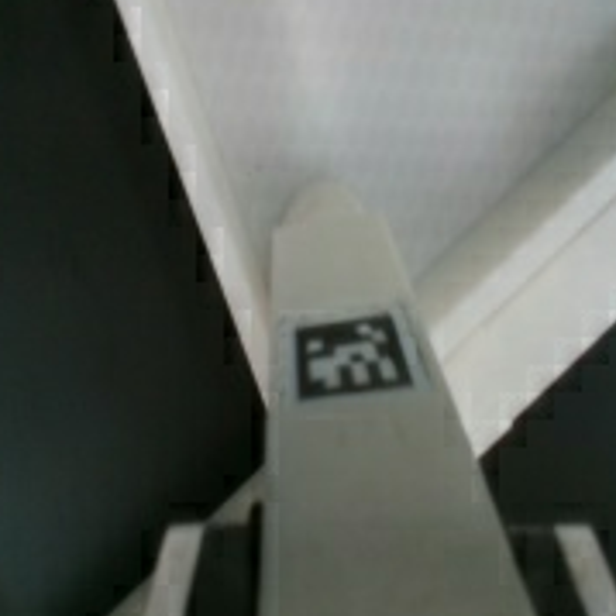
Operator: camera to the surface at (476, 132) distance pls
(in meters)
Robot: 0.176 meters.
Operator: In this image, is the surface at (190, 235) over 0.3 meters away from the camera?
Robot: No.
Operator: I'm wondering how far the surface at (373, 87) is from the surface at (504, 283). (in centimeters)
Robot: 5.3 centimeters.
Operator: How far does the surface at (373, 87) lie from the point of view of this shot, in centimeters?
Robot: 17.1 centimeters.
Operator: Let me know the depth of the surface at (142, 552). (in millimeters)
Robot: 200 millimeters.
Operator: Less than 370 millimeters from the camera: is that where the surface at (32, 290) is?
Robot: Yes.
